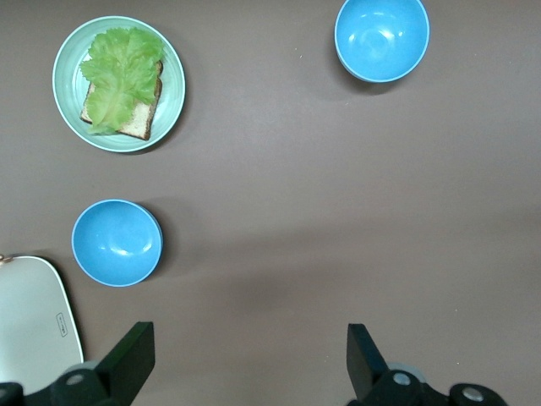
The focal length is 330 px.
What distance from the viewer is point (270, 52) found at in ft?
1.654

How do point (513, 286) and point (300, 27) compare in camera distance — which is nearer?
point (300, 27)

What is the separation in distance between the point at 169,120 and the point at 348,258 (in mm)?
361

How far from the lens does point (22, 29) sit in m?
0.497

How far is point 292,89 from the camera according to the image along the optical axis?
0.511 metres

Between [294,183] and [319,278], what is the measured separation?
16.4cm

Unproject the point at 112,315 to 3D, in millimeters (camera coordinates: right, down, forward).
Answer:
(-275, 185, 555)

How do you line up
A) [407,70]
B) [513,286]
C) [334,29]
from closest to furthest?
[407,70]
[334,29]
[513,286]

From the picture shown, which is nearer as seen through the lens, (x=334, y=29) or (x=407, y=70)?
(x=407, y=70)

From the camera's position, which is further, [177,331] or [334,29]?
[177,331]

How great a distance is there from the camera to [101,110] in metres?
0.479

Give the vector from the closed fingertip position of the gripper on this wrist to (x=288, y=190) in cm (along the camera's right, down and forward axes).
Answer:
(3.5, -8.8, 36.6)

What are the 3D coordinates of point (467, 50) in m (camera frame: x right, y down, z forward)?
(0.301, -0.243, 0.505)

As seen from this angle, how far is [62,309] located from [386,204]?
0.549m

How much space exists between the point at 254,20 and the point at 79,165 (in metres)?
0.358

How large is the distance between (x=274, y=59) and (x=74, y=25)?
0.309 m

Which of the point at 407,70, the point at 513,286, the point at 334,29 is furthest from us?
the point at 513,286

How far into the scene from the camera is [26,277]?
483mm

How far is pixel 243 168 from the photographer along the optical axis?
0.526 m

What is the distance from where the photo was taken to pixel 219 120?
516 millimetres

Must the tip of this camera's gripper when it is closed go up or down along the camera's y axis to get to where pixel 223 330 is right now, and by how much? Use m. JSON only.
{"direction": "down", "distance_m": 0.149}

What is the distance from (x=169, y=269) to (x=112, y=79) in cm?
30.7

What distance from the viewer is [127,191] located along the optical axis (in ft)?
1.737

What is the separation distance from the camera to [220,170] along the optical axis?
526mm

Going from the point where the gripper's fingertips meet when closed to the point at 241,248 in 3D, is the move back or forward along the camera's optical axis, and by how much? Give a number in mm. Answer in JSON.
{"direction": "forward", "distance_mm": 378}

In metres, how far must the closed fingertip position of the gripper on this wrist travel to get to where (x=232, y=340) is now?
0.435

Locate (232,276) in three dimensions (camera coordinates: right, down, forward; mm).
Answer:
(-67, 116, 548)
